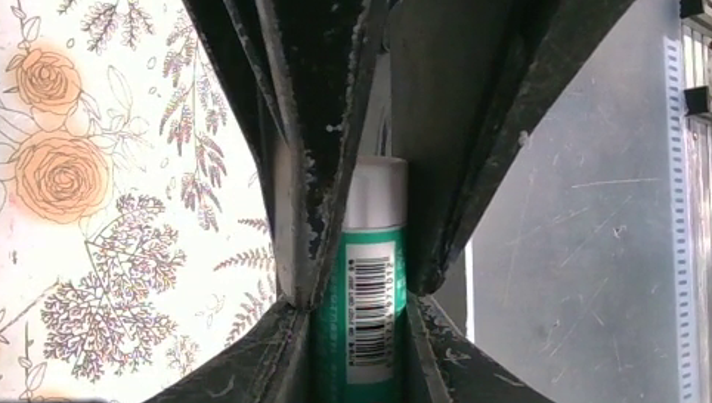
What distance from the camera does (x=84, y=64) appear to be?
11.22 inches

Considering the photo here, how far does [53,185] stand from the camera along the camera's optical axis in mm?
272

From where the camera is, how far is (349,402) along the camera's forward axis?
0.401ft

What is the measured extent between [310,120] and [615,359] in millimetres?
558

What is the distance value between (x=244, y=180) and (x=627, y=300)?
0.41 meters

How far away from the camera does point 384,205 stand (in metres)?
0.12

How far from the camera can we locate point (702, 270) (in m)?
0.71

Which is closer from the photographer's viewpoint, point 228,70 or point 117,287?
point 228,70

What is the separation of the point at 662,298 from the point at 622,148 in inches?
6.51

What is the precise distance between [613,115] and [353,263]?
1.766 ft

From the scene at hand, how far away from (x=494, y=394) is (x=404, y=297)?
4.4 cm

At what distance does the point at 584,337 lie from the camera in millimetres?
533

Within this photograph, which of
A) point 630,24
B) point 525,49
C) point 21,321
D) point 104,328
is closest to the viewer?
point 525,49

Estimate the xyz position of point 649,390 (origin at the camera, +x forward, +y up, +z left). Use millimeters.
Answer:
(605, -184, -286)

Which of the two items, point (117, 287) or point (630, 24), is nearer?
point (117, 287)

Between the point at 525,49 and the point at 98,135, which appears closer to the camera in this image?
the point at 525,49

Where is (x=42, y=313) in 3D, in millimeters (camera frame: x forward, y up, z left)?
(266, -47, 131)

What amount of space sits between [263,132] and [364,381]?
5.1cm

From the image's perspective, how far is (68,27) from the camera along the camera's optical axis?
282 mm

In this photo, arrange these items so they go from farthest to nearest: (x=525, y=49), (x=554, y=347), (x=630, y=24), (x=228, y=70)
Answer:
(x=630, y=24) > (x=554, y=347) > (x=228, y=70) > (x=525, y=49)

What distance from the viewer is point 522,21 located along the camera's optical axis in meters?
0.09

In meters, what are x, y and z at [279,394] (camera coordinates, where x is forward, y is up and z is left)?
(0.084, -0.026, 0.010)

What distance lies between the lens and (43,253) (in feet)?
0.88
